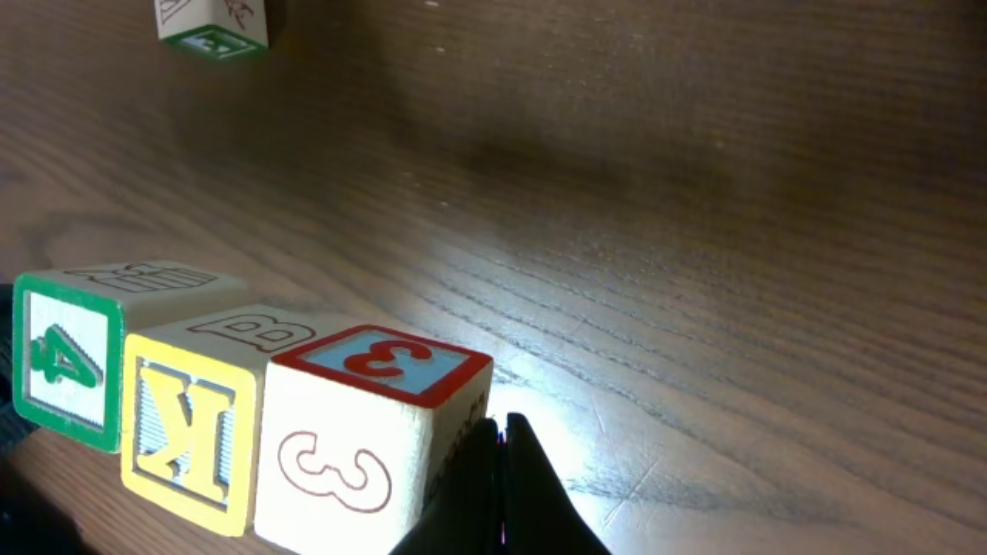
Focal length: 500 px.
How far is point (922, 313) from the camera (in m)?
0.15
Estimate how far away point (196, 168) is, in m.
0.24
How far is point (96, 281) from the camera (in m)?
0.11
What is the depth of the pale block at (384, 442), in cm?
8.4
